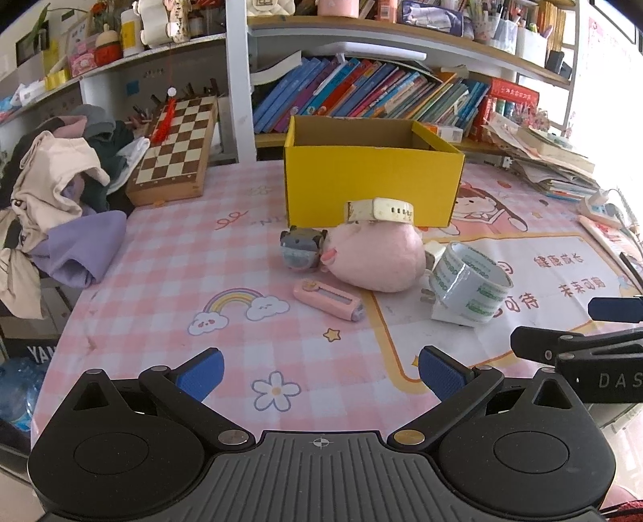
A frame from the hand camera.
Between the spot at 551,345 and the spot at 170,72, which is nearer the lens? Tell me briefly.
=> Closer: the spot at 551,345
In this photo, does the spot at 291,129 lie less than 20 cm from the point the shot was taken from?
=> no
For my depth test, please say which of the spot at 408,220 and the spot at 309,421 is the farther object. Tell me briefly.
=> The spot at 408,220 is deeper.
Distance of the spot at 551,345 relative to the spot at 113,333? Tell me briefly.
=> I get 37.5 cm.
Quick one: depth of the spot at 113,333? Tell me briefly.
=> It's 26.5 cm away.
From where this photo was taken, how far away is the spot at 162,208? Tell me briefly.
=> It's about 46.8 cm away.
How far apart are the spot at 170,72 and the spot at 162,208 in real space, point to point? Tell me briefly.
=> Approximately 55.3 cm.
